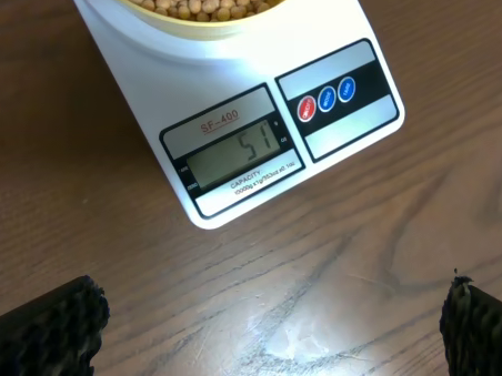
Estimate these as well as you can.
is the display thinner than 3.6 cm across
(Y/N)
Y

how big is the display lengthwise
Somewhere around 5.1 cm.

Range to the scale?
Depth: 20.7 cm.

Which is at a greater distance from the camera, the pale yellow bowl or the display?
The display is deeper.

